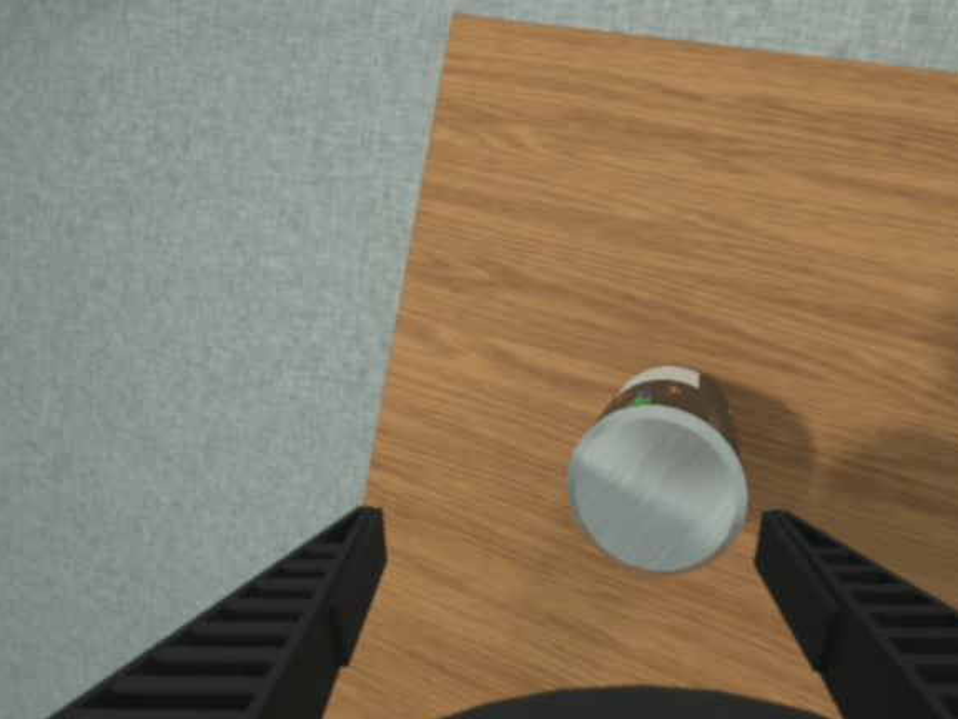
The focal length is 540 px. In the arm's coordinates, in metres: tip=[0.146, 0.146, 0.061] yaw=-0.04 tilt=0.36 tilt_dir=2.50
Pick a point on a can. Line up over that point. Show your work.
Can: at (661, 475)
Going straight down, the gripper lands at: (616, 452)
Gap right in the image ≈ 0.017 m
Gap up in the image ≈ -0.007 m
Image right, in the arm's axes = (cos(yaw), sin(yaw)) = (cos(-0.04), sin(-0.04)) = (0.999, -0.040)
Image up, in the arm's axes = (-sin(yaw), cos(yaw)) = (0.040, 0.999)
Move = gap right × image right + gap up × image up = 0.017 × (0.999, -0.040) + (-0.007) × (0.040, 0.999) = (0.017, -0.008) m
New position = tip + move = (0.146, 0.146) + (0.017, -0.008) = (0.163, 0.138) m
Distance to move = √(0.017² + (-0.008)²) = 0.019 m
Lined up before the move (within 0.02 m)? 0.019 < 0.02, so yes
